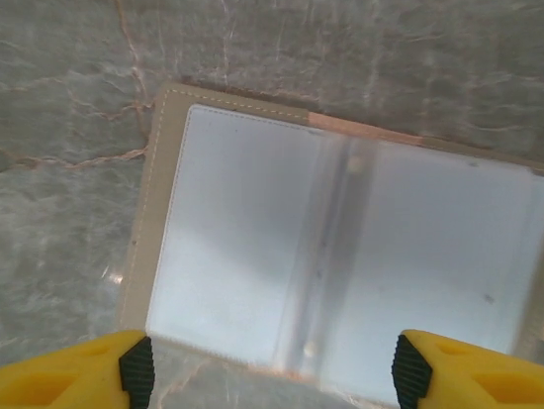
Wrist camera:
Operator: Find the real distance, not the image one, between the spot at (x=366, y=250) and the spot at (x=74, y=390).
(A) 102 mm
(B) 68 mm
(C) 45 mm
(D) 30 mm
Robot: (A) 102 mm
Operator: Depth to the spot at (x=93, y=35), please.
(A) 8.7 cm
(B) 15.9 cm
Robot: (B) 15.9 cm
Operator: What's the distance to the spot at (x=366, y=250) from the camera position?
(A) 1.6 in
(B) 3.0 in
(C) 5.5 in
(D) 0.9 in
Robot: (C) 5.5 in
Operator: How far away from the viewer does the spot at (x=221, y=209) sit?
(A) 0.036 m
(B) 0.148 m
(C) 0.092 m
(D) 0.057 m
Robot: (B) 0.148 m
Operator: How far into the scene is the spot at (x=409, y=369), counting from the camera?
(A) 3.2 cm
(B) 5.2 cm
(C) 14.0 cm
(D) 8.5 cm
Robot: (D) 8.5 cm
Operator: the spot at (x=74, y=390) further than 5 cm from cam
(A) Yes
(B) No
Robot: (A) Yes
